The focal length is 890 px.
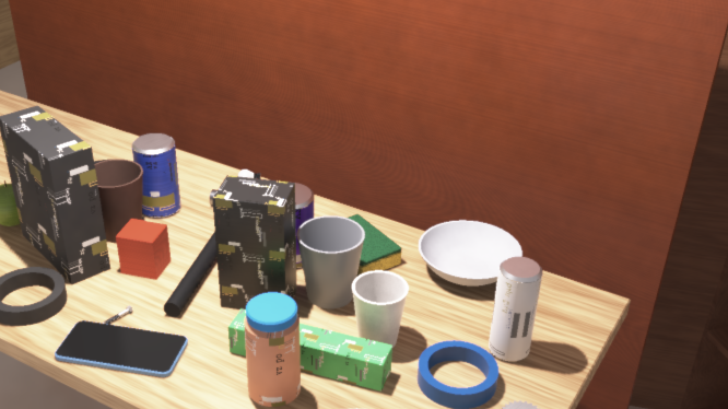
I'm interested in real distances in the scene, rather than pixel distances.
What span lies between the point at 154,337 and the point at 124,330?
0.145ft

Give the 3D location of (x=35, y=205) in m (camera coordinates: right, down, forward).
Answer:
(-0.468, 0.001, 1.256)

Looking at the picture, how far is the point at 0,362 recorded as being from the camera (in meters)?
2.42

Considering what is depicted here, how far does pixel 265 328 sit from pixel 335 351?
12.5cm

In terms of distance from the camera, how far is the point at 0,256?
1.31 meters

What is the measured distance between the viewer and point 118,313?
1.19m

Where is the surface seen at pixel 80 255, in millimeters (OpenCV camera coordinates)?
(-400, 72, 1242)

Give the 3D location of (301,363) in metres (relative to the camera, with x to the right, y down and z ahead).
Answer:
(-0.079, 0.200, 1.109)

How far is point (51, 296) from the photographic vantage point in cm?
119.1

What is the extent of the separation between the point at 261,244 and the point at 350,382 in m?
0.21

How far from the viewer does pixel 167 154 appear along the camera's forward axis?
53.53 inches

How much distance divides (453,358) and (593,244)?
446mm

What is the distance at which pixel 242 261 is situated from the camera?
117.3 centimetres

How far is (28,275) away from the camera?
123.8cm

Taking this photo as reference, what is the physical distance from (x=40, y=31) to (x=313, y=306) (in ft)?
3.58

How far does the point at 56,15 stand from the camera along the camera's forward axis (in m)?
1.90

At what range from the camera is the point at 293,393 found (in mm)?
1056
